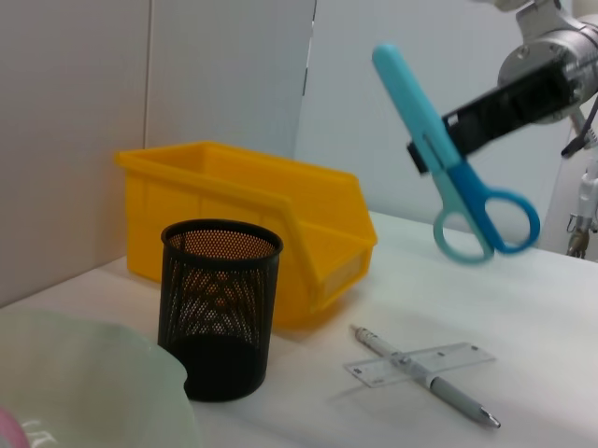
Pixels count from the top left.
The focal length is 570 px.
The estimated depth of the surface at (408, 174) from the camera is 886 mm.
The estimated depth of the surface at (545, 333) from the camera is 556 mm.
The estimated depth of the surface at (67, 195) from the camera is 510 mm.
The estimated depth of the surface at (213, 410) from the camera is 378 mm.
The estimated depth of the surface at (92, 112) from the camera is 513 mm.
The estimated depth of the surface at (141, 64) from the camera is 557 mm.
